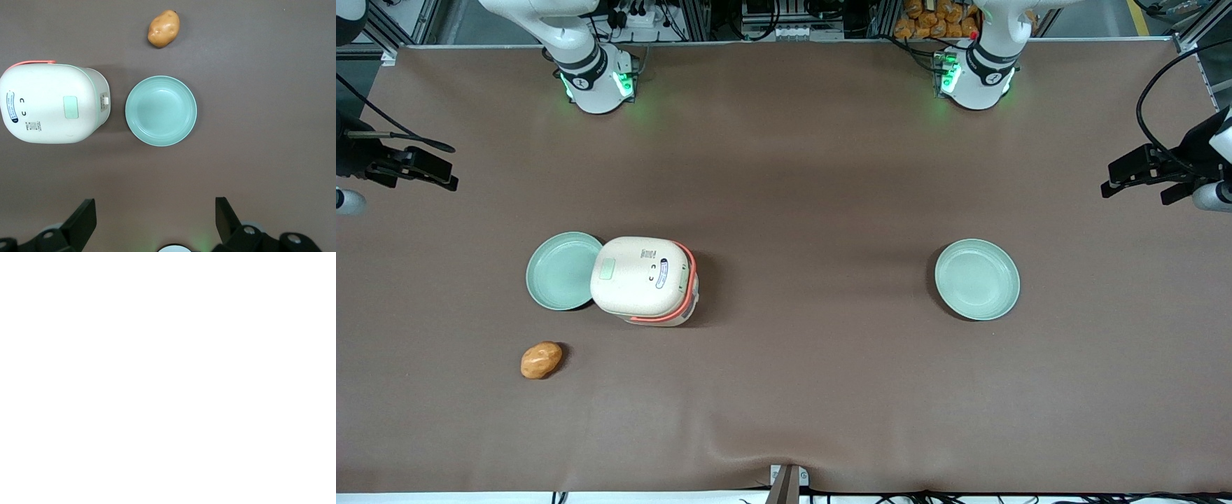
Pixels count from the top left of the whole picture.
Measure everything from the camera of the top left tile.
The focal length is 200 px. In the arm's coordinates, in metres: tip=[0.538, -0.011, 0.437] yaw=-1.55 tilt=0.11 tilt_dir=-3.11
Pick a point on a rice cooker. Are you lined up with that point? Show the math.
Rice cooker: pixel (53, 103)
Where the gripper would land: (167, 108)
Error right in the picture: about -0.217 m
Error up in the picture: about 0.043 m
Picture right, in the arm's axes = (cos(yaw), sin(yaw)) = (cos(-1.55), sin(-1.55)) = (0.021, -1.000)
Picture up, in the arm's axes = (-sin(yaw), cos(yaw)) = (1.000, 0.021)
Move = error right * picture right + error up * picture up = -0.217 * (0.021, -1.000) + 0.043 * (1.000, 0.021) = (0.038, 0.218) m
New position = tip + move = (0.538, -0.011) + (0.038, 0.218) = (0.576, 0.207) m
Distance to move = sqrt(0.038^2 + 0.218^2) = 0.221 m
Lined up (within 0.02 m)? 0.221 >= 0.02, so no
